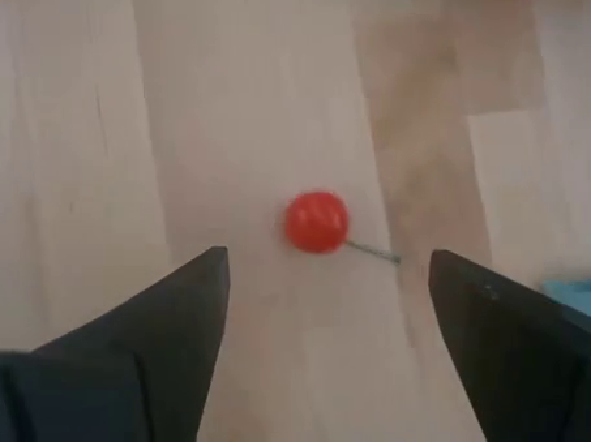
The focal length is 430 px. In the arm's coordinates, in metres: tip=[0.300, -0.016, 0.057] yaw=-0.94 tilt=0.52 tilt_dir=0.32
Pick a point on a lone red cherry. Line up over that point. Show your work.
Lone red cherry: at (317, 223)
Going straight down, the gripper lands at: (286, 271)
Error right in the image ≈ 0.011 m
Error up in the image ≈ 0.019 m
Image right, in the arm's axes = (cos(yaw), sin(yaw)) = (cos(-0.94), sin(-0.94)) = (0.590, -0.808)
Image up, in the arm's axes = (-sin(yaw), cos(yaw)) = (0.808, 0.590)
Move = error right × image right + error up × image up = 0.011 × (0.590, -0.808) + 0.019 × (0.808, 0.590) = (0.022, 0.002) m
Goal = tip + move = (0.300, -0.016) + (0.022, 0.002) = (0.322, -0.014) m
Length of the move = √(0.022² + 0.002²) = 0.022 m
Lined up to begin with (within 0.02 m)? 0.022 ≥ 0.02, so no
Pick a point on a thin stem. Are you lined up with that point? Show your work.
Thin stem: at (376, 252)
Going straight down, the gripper lands at: (286, 271)
Error right in the image ≈ 0.039 m
Error up in the image ≈ 0.008 m
Image right, in the arm's axes = (cos(yaw), sin(yaw)) = (cos(-0.94), sin(-0.94)) = (0.590, -0.808)
Image up, in the arm's axes = (-sin(yaw), cos(yaw)) = (0.808, 0.590)
Move = error right × image right + error up × image up = 0.039 × (0.590, -0.808) + 0.008 × (0.808, 0.590) = (0.029, -0.027) m
Goal = tip + move = (0.300, -0.016) + (0.029, -0.027) = (0.329, -0.043) m
Length of the move = √(0.029² + (-0.027)²) = 0.040 m
Lined up (within 0.02 m)? 0.040 ≥ 0.02, so no
